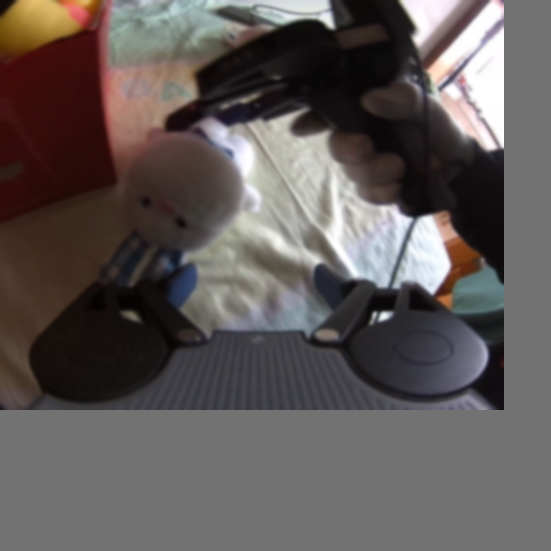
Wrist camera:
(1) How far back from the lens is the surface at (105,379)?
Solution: 37mm.
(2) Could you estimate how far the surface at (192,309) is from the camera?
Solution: 151mm.
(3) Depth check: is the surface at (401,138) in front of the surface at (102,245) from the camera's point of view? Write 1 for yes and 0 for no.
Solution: 1
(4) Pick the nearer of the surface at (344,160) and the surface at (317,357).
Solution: The surface at (317,357).
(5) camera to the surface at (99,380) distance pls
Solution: 35mm.
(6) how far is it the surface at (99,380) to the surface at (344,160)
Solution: 150mm.
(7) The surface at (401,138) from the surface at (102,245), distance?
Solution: 213mm.
